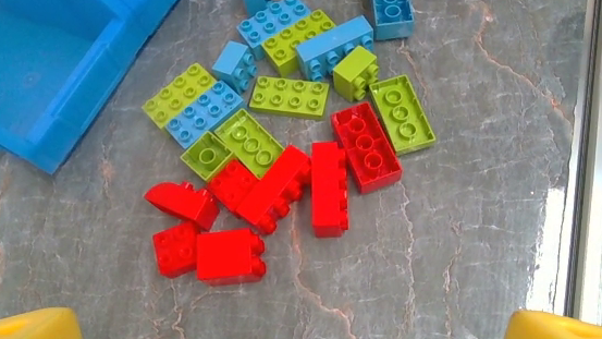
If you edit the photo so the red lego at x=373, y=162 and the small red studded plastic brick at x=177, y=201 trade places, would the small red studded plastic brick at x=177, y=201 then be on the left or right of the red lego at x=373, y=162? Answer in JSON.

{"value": "right"}

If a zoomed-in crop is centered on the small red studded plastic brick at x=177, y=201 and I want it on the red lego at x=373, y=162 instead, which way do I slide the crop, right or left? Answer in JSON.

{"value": "right"}

